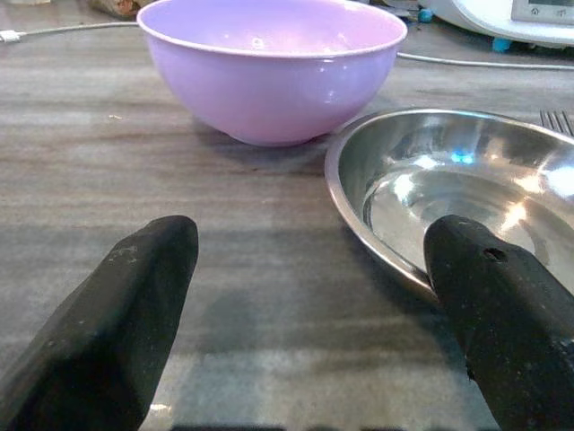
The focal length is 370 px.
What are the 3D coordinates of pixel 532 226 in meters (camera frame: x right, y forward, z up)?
(0.114, 0.170, -0.004)

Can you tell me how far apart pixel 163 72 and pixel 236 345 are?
140 millimetres

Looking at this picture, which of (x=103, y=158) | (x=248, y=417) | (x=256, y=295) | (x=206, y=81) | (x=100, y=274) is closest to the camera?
(x=100, y=274)

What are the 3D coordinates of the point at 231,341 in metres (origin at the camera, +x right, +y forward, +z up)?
(-0.019, 0.118, -0.041)

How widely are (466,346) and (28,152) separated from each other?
8.59 inches

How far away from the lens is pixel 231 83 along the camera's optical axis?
0.159 meters

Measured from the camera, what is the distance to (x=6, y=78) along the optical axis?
254 mm

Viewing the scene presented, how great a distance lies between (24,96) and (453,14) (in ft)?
1.384

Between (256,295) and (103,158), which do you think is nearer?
(256,295)

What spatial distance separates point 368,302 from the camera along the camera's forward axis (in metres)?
0.133

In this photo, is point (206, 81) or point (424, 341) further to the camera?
point (206, 81)

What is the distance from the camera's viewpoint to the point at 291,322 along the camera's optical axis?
4.94 inches

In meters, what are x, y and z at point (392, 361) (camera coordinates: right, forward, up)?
(0.033, 0.117, -0.046)

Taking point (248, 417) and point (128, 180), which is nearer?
point (248, 417)

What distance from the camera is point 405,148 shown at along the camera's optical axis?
19.0cm

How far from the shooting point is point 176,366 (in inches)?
4.38

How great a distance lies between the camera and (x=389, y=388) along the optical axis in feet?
0.364

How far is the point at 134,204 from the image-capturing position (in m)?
0.166

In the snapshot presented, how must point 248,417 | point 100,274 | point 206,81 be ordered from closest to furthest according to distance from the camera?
point 100,274 < point 248,417 < point 206,81

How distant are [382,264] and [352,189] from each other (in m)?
0.050

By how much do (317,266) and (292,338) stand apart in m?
0.033

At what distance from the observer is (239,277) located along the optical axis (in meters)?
0.138

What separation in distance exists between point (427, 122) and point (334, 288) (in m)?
0.110
